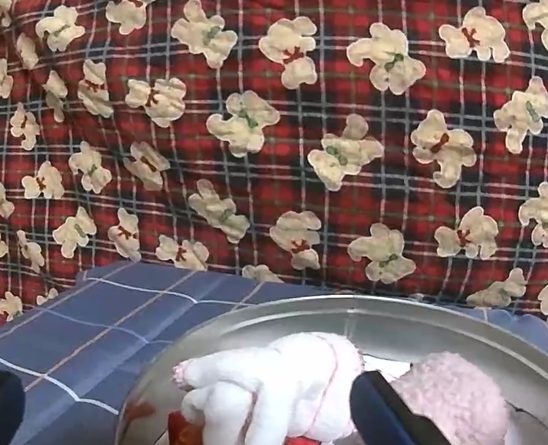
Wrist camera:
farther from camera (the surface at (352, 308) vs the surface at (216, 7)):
the surface at (216, 7)
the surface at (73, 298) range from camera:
37.9cm
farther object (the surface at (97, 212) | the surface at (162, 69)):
the surface at (97, 212)
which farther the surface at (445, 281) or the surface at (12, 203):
the surface at (12, 203)
